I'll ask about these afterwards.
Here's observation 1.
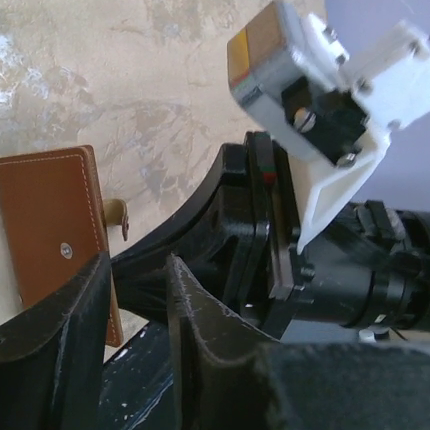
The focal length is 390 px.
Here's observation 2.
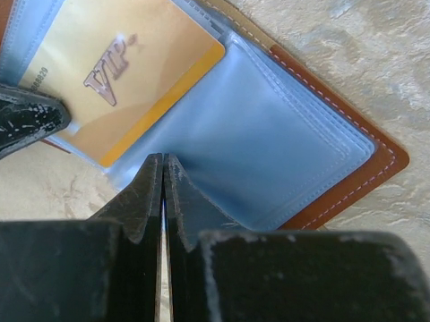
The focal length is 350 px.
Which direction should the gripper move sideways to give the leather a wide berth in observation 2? left
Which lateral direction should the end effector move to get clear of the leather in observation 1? right
